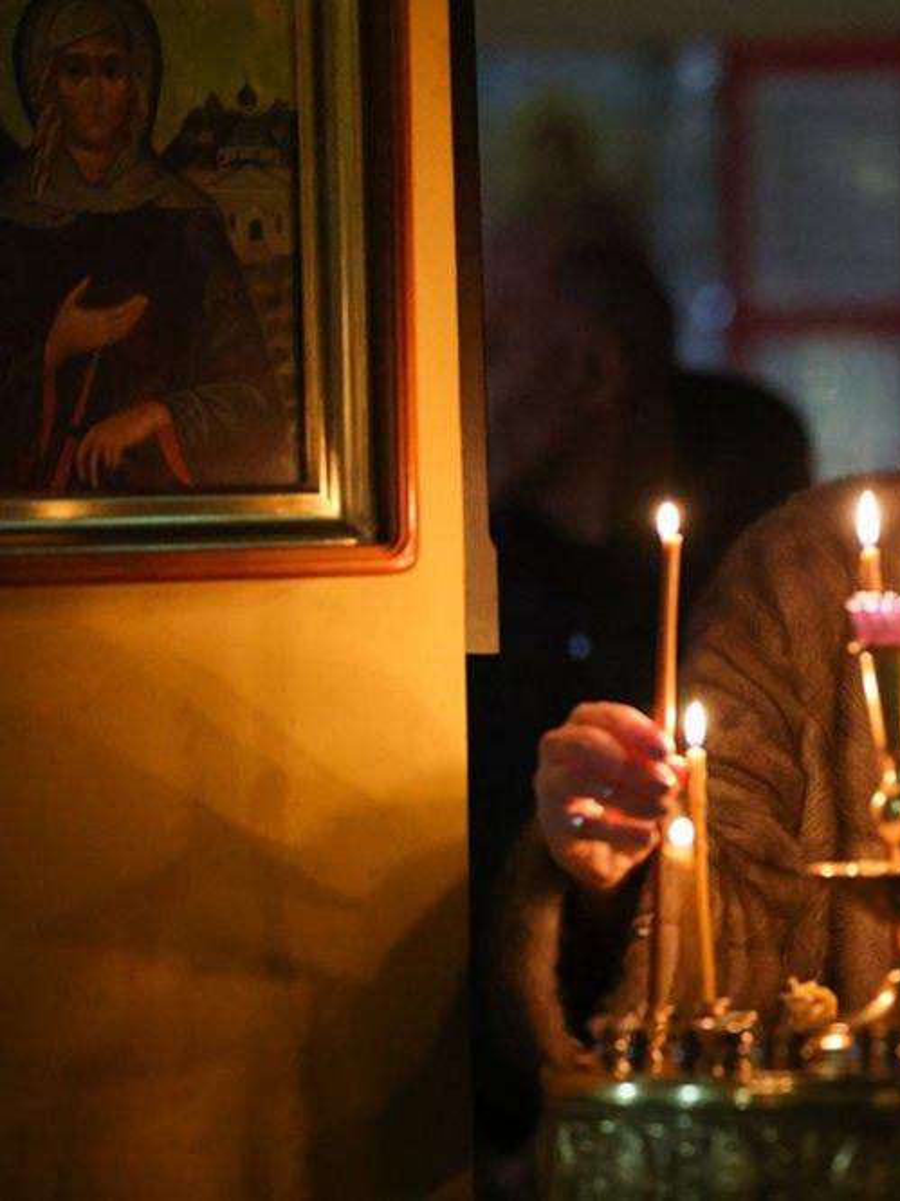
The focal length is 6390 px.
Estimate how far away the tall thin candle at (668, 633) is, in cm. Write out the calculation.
Endpoints: (668, 499), (668, 736)
Real size: about 19.6 cm
Size in pixels = 736 - 499 = 237 px
Depth = focal length * real size / size in pixels = 6390 * 19.6 / 237 = 528.5 cm
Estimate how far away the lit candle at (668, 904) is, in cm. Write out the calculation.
Endpoints: (675, 815), (668, 1017)
Real size: about 17.8 cm
Size in pixels = sqrt((675 - 668)^2 + (1017 - 815)^2) = 202 px
Depth = focal length * real size / size in pixels = 6390 * 17.8 / 202 = 563.1 cm
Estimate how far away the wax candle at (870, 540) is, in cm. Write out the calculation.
Endpoints: (868, 489), (869, 592)
Real size: about 8.9 cm
Size in pixels = sqrt((869 - 868)^2 + (592 - 489)^2) = 103 px
Depth = focal length * real size / size in pixels = 6390 * 8.9 / 103 = 552.1 cm
